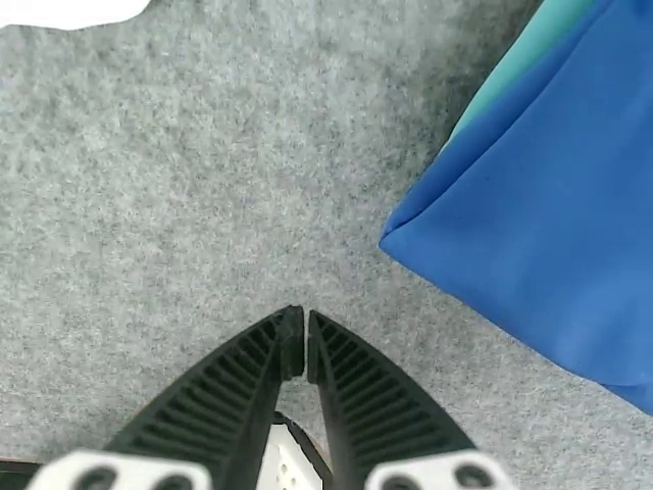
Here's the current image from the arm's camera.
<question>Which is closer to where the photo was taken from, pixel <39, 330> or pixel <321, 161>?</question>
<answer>Pixel <321, 161></answer>
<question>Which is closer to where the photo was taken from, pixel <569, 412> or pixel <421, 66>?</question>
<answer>Pixel <421, 66></answer>
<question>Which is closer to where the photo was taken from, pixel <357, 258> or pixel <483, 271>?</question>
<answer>Pixel <483, 271></answer>
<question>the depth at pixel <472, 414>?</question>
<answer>10 inches</answer>
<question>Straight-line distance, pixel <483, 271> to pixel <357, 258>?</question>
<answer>3 inches</answer>
